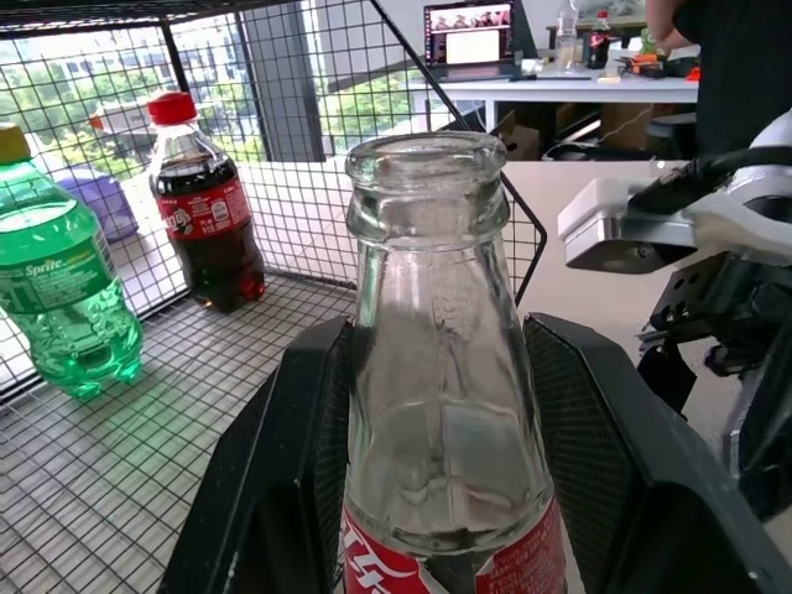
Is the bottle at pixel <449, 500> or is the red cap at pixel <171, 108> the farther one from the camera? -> The more distant is the red cap.
